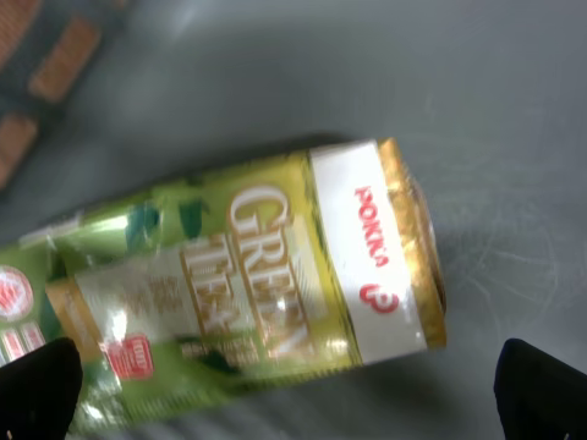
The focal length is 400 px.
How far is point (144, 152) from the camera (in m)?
0.148
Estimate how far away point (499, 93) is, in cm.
12.9
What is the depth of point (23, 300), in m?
0.122
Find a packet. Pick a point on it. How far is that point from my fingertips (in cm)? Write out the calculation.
Where the fingertips would meet: at (277, 362), depth ≈ 9.5 cm
Packet: at (243, 281), depth ≈ 10.8 cm
Forward = object depth - fingertip depth = 10.8 - 9.5 = 1.3 cm
Right of the fingertips ≈ -0.9 cm
Down from the fingertips ≈ -1.8 cm
Distance = √(forward² + right² + down²) = √(1.3² + (-0.9)² + (-1.8)²) = 2.4 cm
